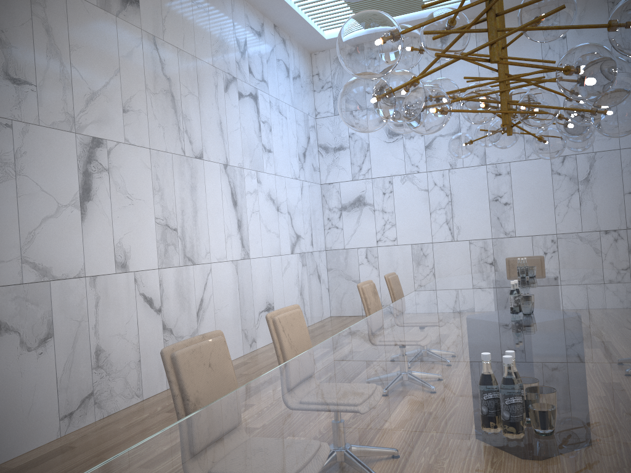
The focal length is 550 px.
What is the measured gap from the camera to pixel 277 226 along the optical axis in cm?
841

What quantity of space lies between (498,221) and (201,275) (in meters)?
5.27

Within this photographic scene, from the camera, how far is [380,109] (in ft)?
8.47

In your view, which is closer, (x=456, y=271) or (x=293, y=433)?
(x=293, y=433)

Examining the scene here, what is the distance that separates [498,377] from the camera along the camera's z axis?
6.73ft

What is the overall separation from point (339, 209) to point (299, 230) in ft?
4.20

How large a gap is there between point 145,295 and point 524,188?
6.42m

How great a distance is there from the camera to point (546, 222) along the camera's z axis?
29.2 ft

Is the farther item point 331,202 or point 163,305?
point 331,202

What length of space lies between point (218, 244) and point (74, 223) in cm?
229

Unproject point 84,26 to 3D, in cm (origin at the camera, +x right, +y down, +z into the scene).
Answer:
(-208, -190, 493)

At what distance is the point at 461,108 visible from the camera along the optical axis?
12.9 ft

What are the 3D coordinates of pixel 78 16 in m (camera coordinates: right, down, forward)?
(-2.11, -1.96, 4.87)

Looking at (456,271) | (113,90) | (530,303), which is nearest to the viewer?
(530,303)

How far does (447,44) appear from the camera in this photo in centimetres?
301

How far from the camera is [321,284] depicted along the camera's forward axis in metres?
9.96

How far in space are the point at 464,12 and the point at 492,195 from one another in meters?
3.05

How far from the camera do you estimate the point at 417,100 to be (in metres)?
2.83

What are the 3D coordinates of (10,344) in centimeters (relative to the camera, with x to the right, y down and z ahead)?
(-223, 79, 400)

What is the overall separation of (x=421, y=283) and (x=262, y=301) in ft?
10.6

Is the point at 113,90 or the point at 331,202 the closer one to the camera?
the point at 113,90

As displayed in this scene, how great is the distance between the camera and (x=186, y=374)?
2343mm

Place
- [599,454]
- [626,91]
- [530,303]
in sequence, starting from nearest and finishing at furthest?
[599,454] < [626,91] < [530,303]
